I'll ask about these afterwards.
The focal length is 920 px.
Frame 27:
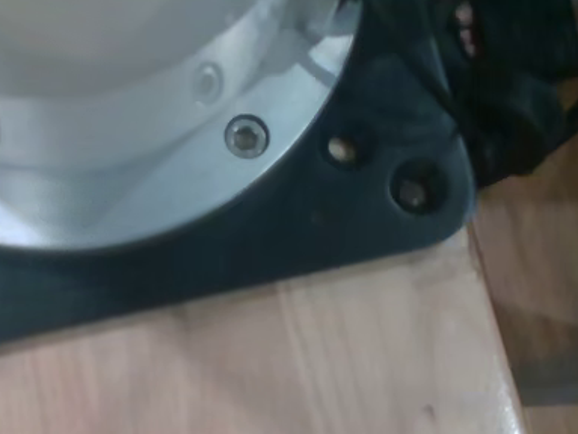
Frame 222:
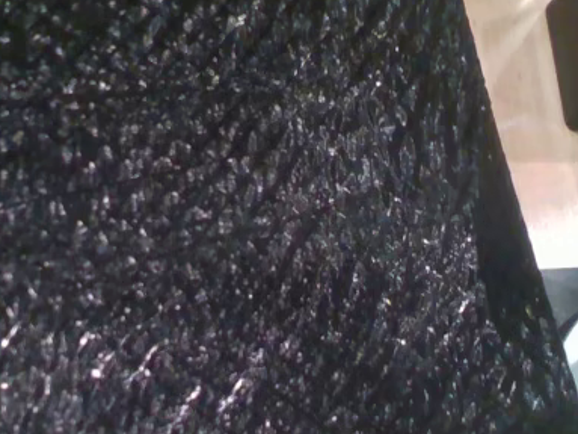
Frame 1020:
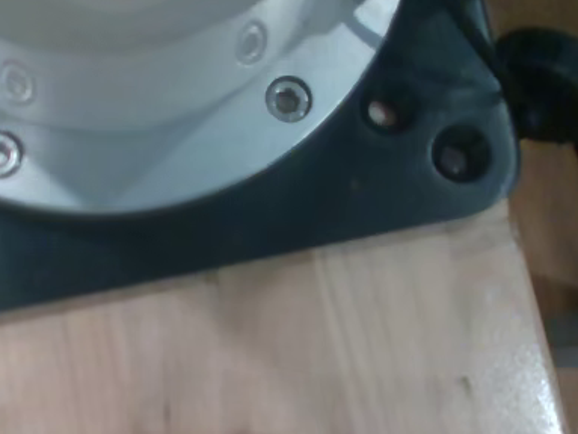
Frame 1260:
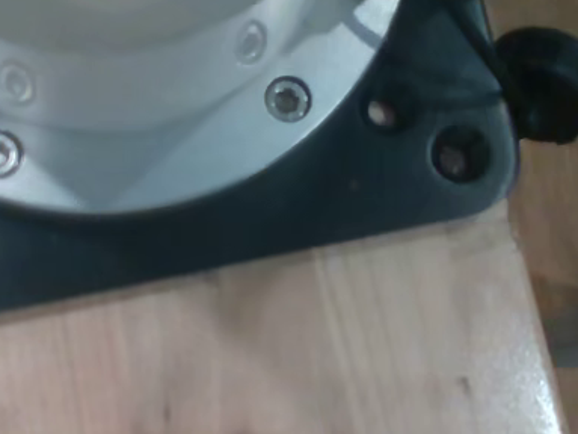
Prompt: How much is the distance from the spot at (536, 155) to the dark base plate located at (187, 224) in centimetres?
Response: 92.7

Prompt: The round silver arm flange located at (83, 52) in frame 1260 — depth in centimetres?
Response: 9.7

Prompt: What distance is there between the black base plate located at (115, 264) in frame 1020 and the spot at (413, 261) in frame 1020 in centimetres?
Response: 6.3

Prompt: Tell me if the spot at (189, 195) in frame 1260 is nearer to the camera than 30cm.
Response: Yes

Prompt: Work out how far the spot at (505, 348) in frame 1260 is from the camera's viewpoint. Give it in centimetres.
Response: 19.0

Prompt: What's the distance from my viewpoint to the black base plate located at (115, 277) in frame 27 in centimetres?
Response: 16.4

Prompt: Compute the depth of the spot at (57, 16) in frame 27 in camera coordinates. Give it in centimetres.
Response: 8.6

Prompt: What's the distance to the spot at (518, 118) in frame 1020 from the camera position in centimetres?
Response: 19.5

